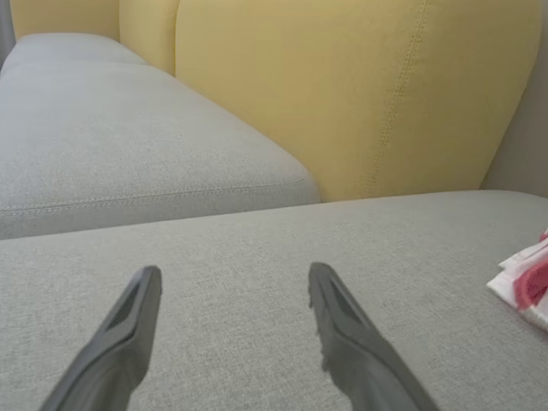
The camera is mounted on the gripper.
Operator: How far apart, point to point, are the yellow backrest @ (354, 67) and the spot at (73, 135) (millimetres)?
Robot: ~453 millimetres
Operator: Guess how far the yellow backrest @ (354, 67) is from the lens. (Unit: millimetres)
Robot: ~624 millimetres
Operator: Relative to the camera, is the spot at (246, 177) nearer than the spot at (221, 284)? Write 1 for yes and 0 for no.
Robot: 0
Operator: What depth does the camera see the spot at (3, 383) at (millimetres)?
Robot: ~167 millimetres
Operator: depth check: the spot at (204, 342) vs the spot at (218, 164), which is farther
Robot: the spot at (218, 164)
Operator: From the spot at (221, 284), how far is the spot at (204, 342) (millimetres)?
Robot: ~59 millimetres
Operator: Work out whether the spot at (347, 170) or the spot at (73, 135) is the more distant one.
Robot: the spot at (347, 170)
